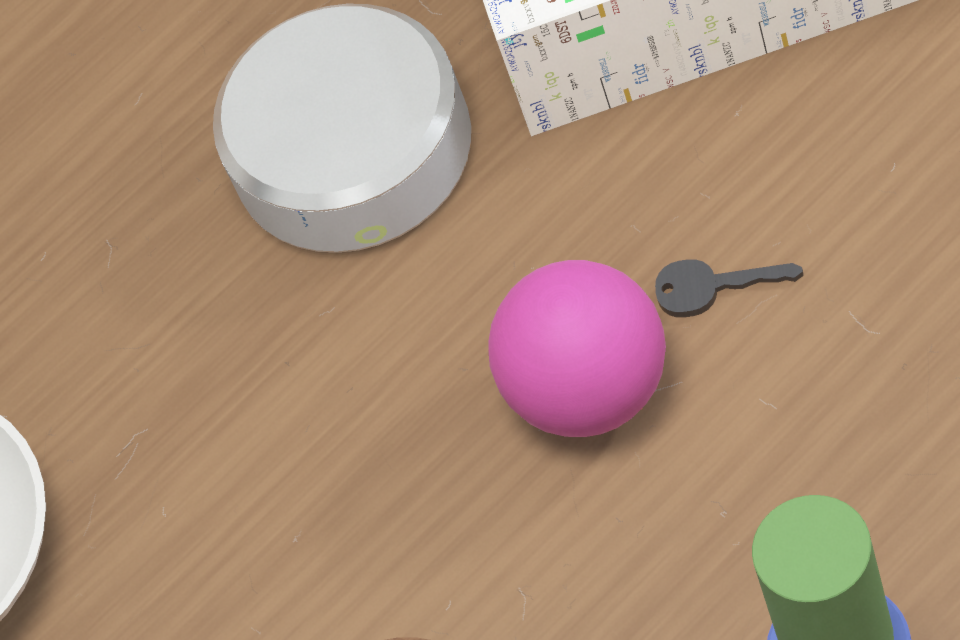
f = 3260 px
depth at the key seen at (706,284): 1074 mm
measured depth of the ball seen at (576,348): 1014 mm
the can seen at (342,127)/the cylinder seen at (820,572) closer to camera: the cylinder
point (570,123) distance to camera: 1124 mm
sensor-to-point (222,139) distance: 1109 mm
